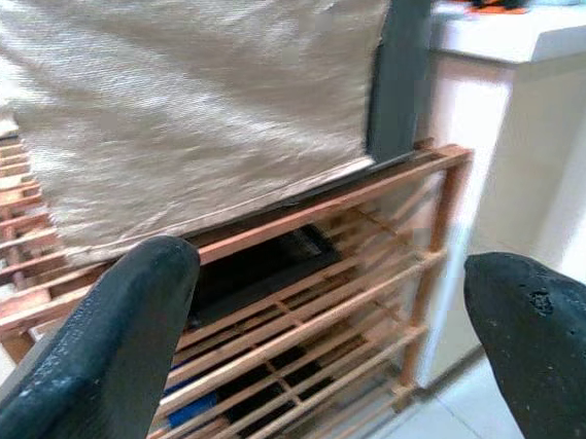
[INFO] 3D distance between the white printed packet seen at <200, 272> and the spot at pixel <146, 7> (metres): not in the image
[INFO] spatial distance the cloth seen at <186, 95> to the spot at pixel <383, 167> (metres): 0.26
